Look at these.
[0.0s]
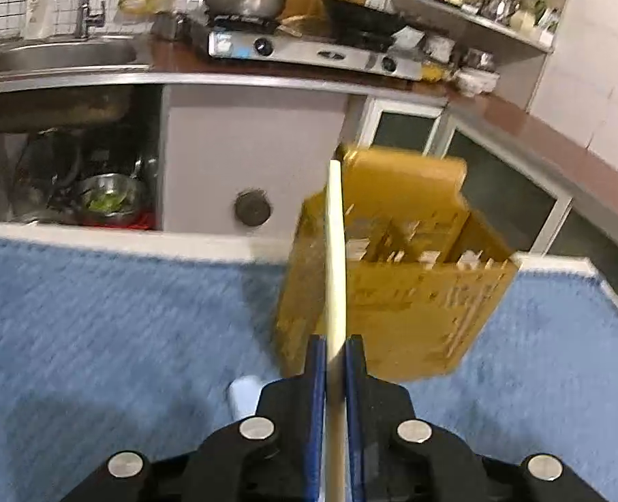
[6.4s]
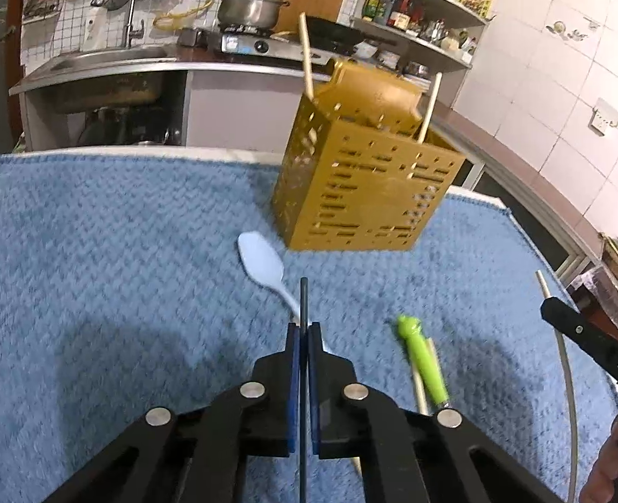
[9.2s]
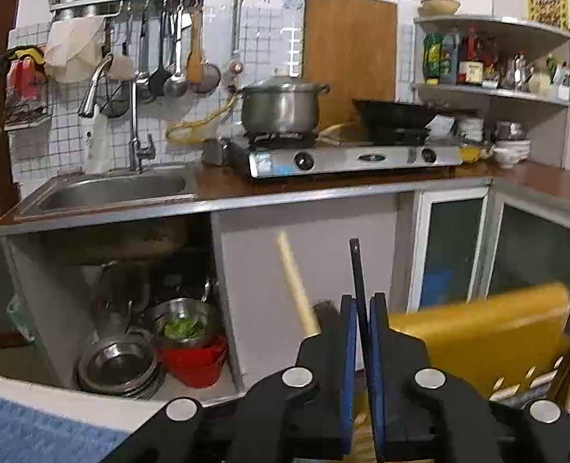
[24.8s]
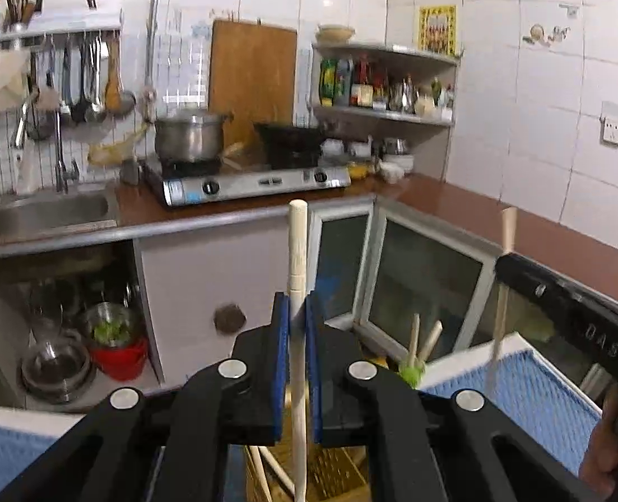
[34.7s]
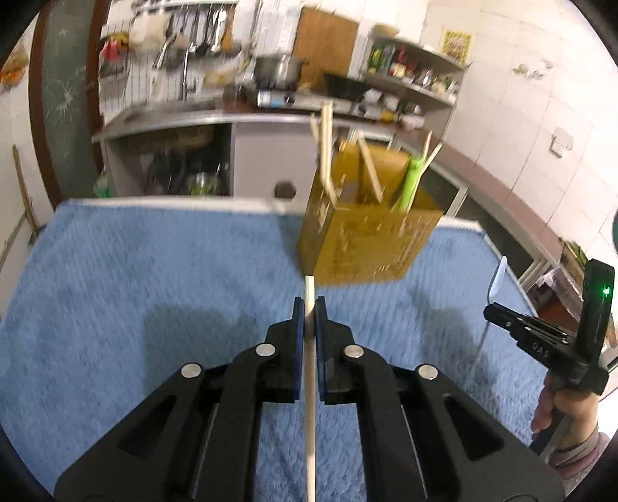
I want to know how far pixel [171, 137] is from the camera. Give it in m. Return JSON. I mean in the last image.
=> {"estimate_m": 0.821}
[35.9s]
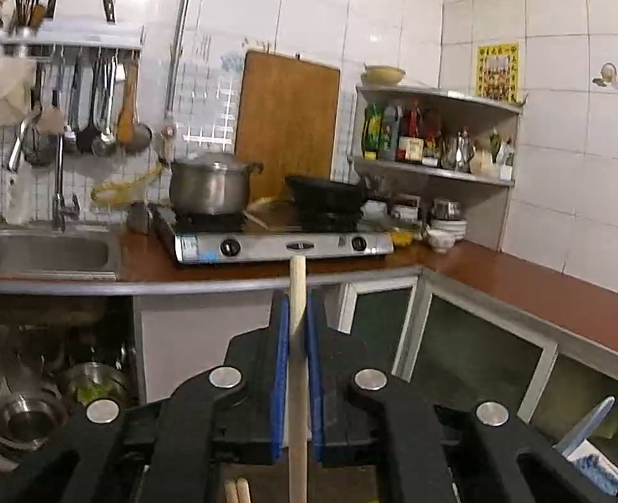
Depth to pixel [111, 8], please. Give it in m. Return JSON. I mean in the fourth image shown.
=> {"estimate_m": 0.942}
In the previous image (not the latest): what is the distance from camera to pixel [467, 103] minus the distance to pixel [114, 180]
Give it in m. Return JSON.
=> {"estimate_m": 0.417}
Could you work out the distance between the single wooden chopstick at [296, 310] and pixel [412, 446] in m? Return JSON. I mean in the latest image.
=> {"estimate_m": 0.061}
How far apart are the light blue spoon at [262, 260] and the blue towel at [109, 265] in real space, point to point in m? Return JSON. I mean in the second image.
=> {"estimate_m": 0.131}
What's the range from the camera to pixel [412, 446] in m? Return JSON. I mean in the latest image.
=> {"estimate_m": 0.063}
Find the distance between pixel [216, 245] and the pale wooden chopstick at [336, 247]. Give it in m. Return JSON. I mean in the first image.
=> {"estimate_m": 0.307}
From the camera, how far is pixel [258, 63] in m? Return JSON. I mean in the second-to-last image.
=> {"estimate_m": 0.884}
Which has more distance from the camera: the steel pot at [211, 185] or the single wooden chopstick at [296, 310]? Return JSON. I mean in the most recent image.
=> {"estimate": "steel pot"}
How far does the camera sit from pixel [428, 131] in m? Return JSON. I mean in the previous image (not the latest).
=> {"estimate_m": 1.535}
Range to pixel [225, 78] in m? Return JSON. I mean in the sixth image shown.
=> {"estimate_m": 1.349}
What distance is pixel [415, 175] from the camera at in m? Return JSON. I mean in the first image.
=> {"estimate_m": 0.297}
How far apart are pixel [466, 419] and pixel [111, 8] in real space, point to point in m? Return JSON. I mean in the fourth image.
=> {"estimate_m": 1.540}
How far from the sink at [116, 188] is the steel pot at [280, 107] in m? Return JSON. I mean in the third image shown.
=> {"estimate_m": 0.538}
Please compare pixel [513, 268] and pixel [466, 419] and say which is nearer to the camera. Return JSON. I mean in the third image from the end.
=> {"estimate": "pixel [466, 419]"}
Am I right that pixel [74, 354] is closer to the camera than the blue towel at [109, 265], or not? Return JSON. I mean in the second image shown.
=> {"estimate": true}
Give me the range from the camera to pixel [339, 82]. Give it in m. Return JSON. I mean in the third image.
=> {"estimate_m": 1.420}
